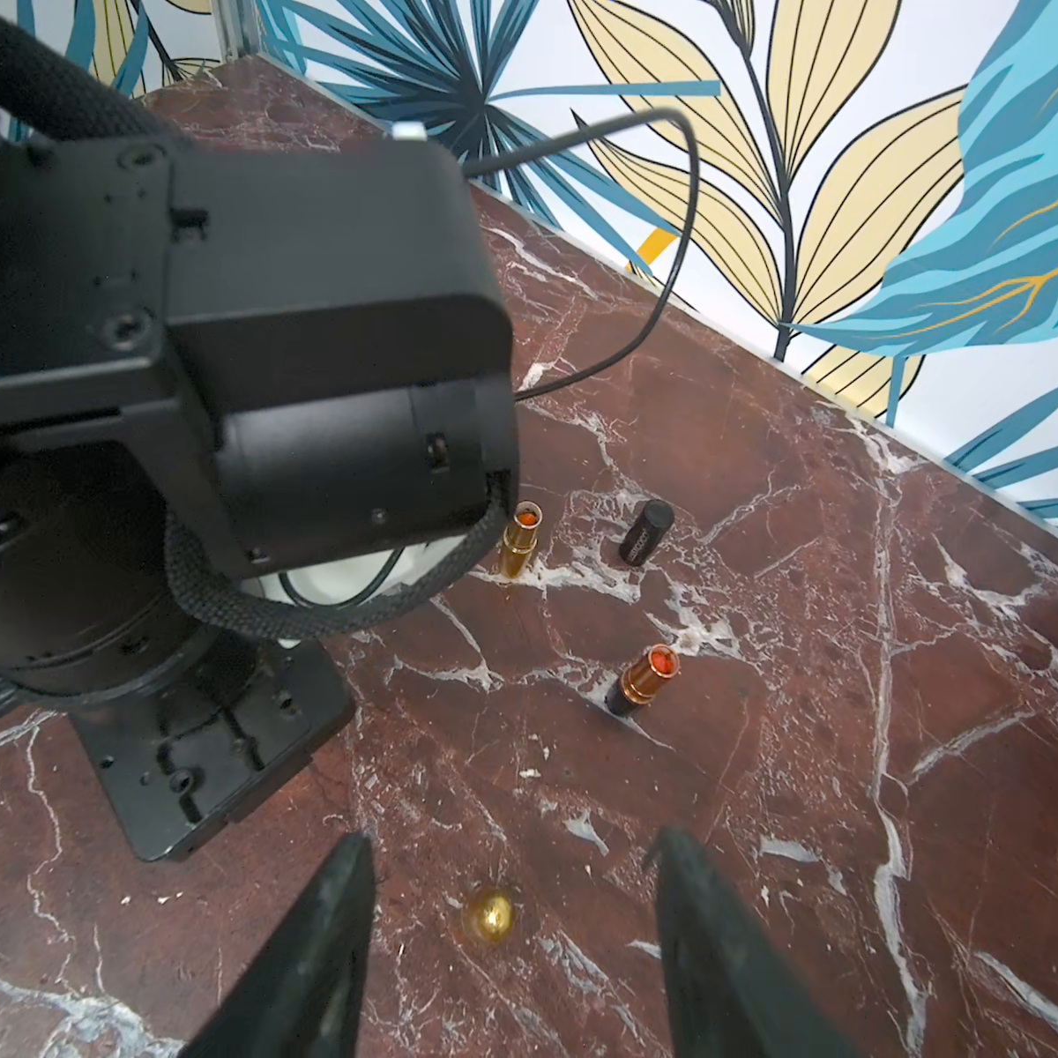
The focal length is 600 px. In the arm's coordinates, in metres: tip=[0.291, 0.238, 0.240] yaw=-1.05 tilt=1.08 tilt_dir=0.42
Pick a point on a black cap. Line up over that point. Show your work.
Black cap: pixel (643, 535)
Spot straight below the gripper: (422, 931)
Error right in the picture: about 0.116 m
Error up in the picture: about 0.194 m
Picture right, in the arm's axes = (cos(yaw), sin(yaw)) = (cos(-1.05), sin(-1.05)) = (0.498, -0.867)
Picture up, in the arm's axes = (-sin(yaw), cos(yaw)) = (0.867, 0.498)
Move = error right * picture right + error up * picture up = 0.116 * (0.498, -0.867) + 0.194 * (0.867, 0.498) = (0.226, -0.004) m
Target = tip + move = (0.291, 0.238) + (0.226, -0.004) = (0.517, 0.234) m
Length of the move = sqrt(0.226^2 + (-0.004)^2) = 0.226 m
Already lined up (within 0.02 m)? 0.226 >= 0.02, so no
